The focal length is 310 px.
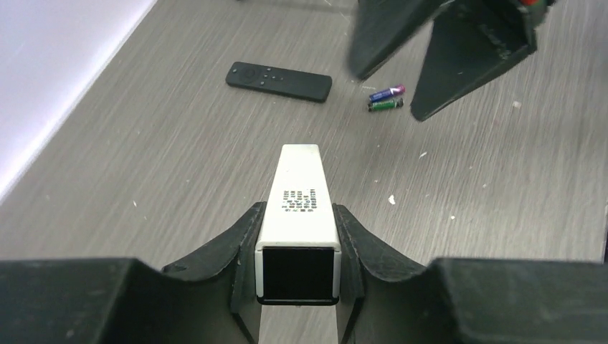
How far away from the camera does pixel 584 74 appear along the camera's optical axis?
35.3cm

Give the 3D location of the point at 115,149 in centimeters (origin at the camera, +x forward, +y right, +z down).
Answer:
(44.4, -27.3, -3.4)

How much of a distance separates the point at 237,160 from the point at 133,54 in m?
0.30

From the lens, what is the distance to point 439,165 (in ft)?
1.13

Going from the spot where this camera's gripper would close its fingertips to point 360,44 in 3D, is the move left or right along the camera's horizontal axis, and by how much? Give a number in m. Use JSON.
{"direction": "right", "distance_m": 0.031}

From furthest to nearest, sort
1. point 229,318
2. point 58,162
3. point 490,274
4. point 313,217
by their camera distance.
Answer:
point 58,162, point 313,217, point 229,318, point 490,274

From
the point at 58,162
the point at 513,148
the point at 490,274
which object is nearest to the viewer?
the point at 490,274

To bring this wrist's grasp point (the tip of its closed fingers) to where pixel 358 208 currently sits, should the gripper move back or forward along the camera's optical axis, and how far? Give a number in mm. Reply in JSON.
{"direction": "forward", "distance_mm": 192}

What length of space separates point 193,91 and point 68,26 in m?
0.23

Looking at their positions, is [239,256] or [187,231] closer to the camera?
[239,256]

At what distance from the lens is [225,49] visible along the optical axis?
48.2 cm

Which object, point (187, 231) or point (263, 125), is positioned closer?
point (187, 231)

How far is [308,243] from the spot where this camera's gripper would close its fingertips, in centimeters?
4.6

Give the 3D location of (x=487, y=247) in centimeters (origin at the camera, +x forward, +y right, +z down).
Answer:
(30.2, 18.0, 7.4)

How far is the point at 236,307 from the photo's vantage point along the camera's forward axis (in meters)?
0.08

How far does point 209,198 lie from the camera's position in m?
0.38

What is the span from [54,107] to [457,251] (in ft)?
2.00

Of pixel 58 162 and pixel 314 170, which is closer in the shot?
pixel 314 170

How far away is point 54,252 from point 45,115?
0.754ft

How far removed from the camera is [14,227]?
0.42m

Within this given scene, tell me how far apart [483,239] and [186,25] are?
539 mm

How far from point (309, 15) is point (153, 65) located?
0.26 meters

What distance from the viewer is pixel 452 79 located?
0.698 ft

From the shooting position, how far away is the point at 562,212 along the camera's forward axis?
0.30 metres

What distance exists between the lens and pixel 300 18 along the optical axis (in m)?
0.48

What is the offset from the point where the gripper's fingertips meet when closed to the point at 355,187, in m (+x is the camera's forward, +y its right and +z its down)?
(0.203, 0.061, -0.002)

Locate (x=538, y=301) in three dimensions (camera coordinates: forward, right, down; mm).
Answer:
(31, 24, 13)
